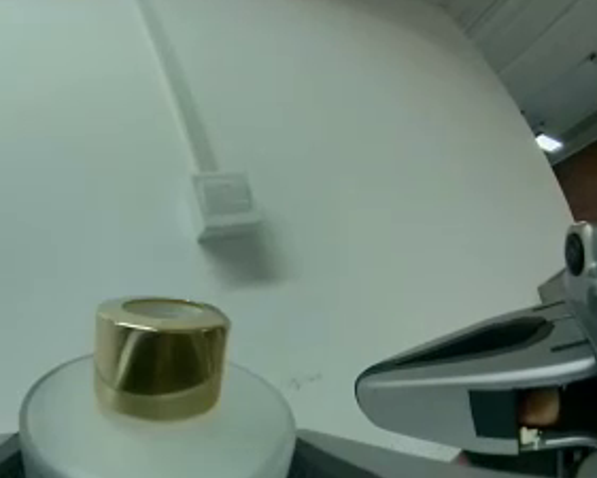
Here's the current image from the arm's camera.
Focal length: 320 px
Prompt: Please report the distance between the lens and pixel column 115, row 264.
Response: Around 354mm.

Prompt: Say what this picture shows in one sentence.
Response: A frosted, rounded object topped with a shiny gold collar sits near a grey gripper finger, with a pale wall carrying a white socket box and a cable trunking strip behind.

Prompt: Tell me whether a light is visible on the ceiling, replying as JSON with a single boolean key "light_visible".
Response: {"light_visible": true}

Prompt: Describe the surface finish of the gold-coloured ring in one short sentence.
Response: It is smooth and shiny, with mirror-like reflections.

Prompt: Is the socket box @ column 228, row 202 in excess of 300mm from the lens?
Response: Yep.

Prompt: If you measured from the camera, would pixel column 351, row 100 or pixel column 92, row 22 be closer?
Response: Pixel column 92, row 22.

